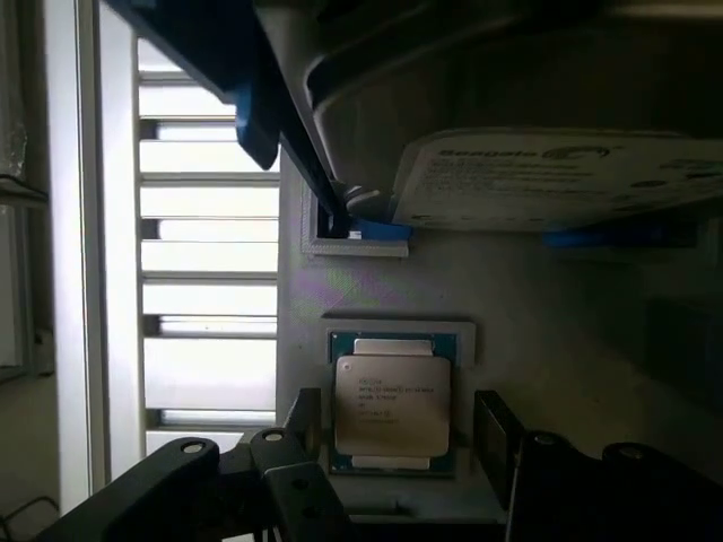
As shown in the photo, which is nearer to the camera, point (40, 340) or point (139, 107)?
point (139, 107)

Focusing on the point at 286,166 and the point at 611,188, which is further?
the point at 286,166

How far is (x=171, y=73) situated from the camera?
17.8cm

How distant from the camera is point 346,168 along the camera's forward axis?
0.069 m

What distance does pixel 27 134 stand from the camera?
0.917 meters

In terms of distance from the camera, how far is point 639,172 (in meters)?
0.067

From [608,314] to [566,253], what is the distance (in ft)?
0.097

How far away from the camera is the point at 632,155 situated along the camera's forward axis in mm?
58

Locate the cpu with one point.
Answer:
(392, 404)

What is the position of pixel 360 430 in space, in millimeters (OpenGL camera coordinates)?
(0, -56, -162)

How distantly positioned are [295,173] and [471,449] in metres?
0.127

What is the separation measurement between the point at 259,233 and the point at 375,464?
100 millimetres

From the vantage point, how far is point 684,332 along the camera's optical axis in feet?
0.516

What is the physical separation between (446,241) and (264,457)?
0.106 m

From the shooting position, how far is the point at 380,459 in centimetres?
16.4

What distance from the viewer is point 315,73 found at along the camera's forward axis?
0.041m

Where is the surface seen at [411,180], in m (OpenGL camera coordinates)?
(0.009, 0.017, -0.077)

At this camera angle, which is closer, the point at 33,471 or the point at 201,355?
the point at 201,355
